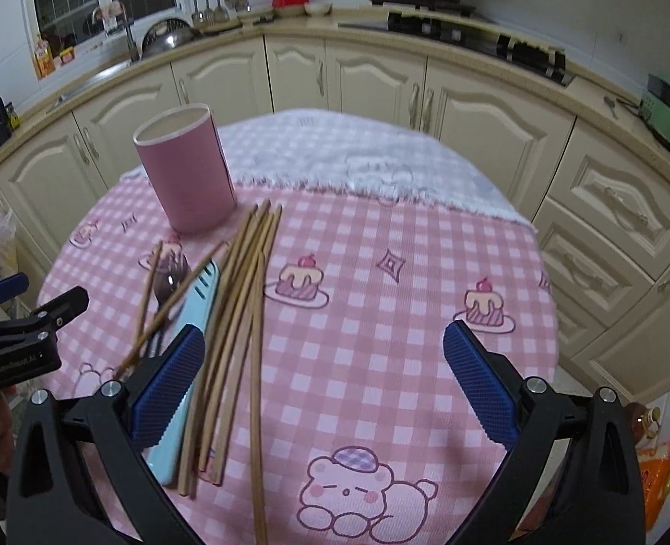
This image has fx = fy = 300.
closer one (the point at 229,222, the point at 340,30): The point at 229,222
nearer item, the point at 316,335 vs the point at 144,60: The point at 316,335
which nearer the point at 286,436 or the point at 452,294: The point at 286,436
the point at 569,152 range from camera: 47 centimeters
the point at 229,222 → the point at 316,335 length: 15 centimeters
